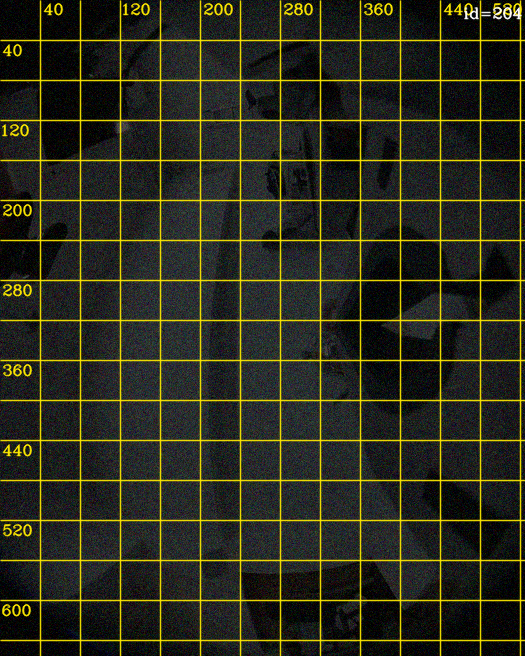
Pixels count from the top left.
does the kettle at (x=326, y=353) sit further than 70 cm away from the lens no
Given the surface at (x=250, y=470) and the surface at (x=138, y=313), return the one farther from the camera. surface at (x=138, y=313)
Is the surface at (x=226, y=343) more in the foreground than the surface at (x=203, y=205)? yes
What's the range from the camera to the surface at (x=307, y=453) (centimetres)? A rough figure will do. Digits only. 86
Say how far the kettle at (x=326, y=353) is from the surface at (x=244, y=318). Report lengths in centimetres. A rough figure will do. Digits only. 93
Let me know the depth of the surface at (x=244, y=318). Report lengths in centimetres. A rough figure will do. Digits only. 120
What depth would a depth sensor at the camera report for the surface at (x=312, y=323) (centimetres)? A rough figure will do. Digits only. 116
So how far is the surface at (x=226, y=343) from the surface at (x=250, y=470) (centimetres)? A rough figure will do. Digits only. 94
